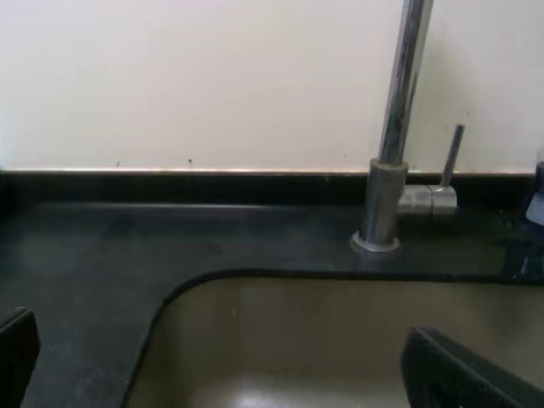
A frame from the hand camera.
How far apart are the jaw tips and the tap @ (394, 197)?
33 centimetres.
